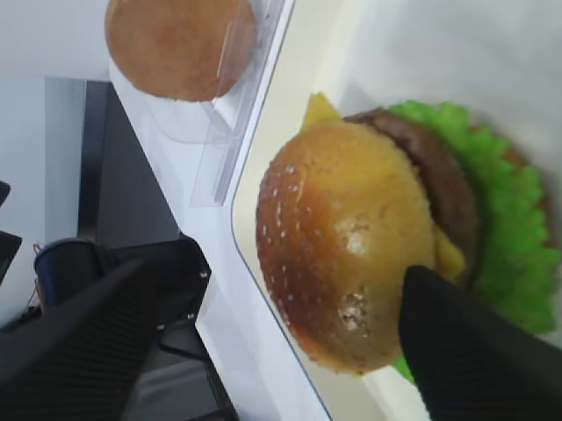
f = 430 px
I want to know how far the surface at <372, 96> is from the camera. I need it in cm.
Maybe 21.6cm.
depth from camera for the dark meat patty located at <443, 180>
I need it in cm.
About 14.0cm from the camera.
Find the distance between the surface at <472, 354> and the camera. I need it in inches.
The depth is 3.3in.
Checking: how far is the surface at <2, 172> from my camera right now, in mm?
The depth is 1343mm.
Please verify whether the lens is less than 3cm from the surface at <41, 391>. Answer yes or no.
no
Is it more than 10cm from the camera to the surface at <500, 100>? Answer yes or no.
yes
